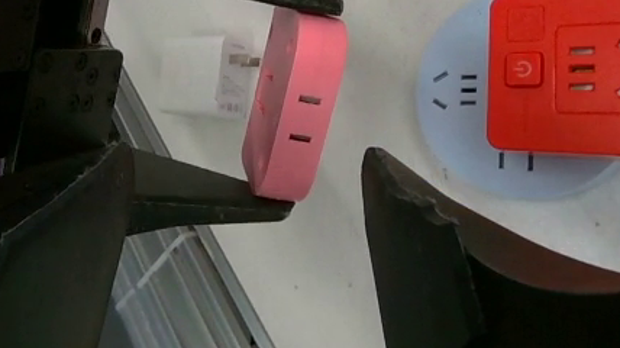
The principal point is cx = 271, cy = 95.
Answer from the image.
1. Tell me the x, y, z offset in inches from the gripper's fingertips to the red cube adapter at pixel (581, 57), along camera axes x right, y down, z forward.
4.5, -1.2, 1.8
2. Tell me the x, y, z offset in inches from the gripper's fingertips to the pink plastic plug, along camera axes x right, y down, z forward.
0.7, -1.1, 1.0
